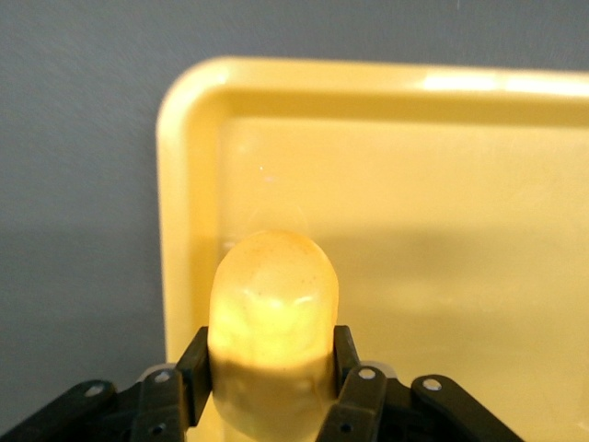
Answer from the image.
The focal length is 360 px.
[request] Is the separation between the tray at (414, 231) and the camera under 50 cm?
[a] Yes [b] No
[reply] [a]
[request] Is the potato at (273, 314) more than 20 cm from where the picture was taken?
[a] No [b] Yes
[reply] [a]
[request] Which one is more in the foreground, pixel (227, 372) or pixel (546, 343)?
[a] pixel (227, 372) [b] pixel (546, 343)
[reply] [a]
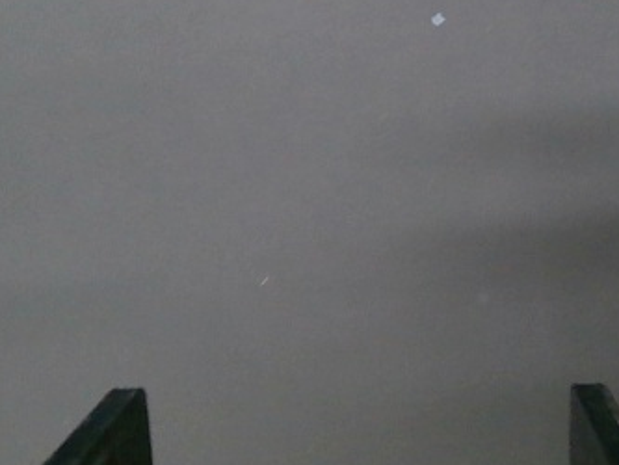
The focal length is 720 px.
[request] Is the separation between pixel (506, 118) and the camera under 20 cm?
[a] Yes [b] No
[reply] [b]
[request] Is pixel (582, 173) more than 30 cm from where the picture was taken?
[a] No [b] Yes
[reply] [b]
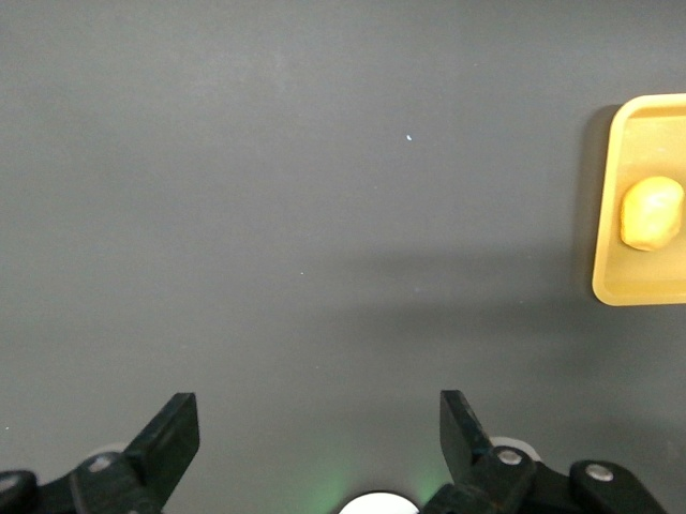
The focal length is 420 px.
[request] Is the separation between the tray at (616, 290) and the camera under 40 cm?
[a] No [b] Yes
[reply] [a]
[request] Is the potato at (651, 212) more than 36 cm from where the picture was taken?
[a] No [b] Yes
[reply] [b]
